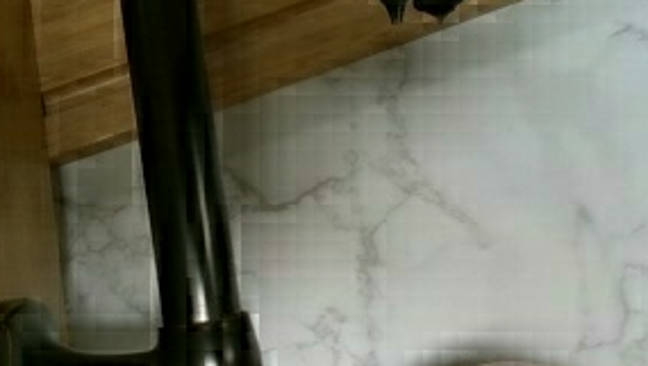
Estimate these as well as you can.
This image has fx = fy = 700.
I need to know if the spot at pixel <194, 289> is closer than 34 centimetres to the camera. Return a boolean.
True

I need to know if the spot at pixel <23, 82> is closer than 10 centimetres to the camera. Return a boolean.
False

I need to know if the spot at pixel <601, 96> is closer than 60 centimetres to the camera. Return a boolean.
True

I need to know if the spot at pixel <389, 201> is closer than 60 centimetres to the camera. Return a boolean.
True

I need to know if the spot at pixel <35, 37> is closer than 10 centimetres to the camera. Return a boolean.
False

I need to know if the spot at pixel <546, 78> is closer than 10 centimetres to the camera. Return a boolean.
False

